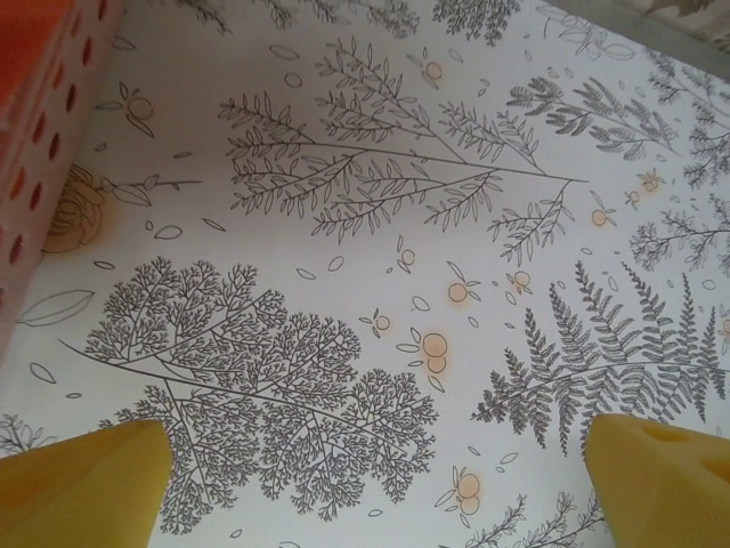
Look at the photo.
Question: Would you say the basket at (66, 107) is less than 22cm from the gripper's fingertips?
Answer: Yes

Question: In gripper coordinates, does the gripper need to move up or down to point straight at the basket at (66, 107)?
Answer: Up

